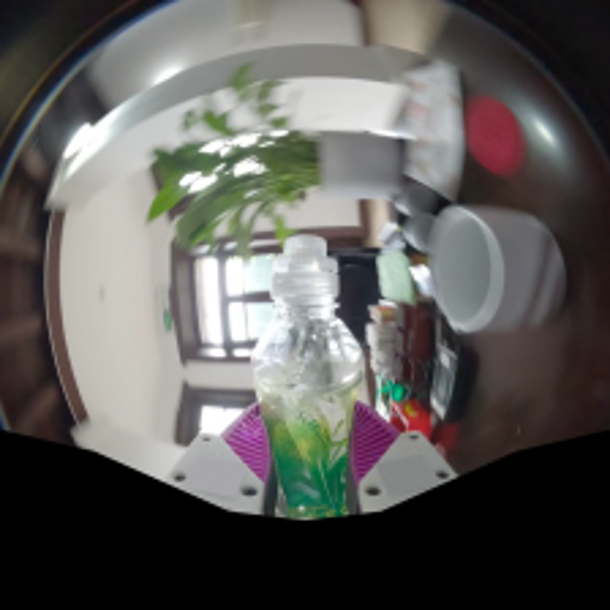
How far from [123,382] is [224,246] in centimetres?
263.7

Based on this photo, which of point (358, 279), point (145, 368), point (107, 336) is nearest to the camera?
point (358, 279)

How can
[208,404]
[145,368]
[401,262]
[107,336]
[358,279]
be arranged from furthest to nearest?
1. [208,404]
2. [145,368]
3. [107,336]
4. [358,279]
5. [401,262]

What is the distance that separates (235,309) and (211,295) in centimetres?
49.1

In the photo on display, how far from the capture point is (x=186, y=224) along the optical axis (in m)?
0.433

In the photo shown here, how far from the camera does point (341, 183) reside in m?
0.406

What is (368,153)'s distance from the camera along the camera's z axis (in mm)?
372

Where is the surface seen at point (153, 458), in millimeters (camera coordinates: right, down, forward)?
(-1197, 1217, 1241)

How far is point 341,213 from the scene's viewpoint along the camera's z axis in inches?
139.88

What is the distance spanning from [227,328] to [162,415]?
6.409ft

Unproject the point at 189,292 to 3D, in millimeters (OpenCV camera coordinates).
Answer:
(-2022, -189, 3758)

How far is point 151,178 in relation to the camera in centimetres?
291.9

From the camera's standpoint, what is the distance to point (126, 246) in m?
2.571

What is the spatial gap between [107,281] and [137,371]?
53.63 inches

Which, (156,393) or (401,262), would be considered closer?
(401,262)

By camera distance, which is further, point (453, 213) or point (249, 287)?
point (249, 287)

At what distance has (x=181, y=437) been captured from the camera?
3114mm

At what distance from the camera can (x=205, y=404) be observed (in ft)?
12.001

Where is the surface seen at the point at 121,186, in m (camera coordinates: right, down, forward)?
(-2.631, -1.663, 2.233)

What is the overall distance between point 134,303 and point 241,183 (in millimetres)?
3382

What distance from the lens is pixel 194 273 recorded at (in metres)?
3.746

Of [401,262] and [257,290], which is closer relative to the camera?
[401,262]

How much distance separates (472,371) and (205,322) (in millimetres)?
4161
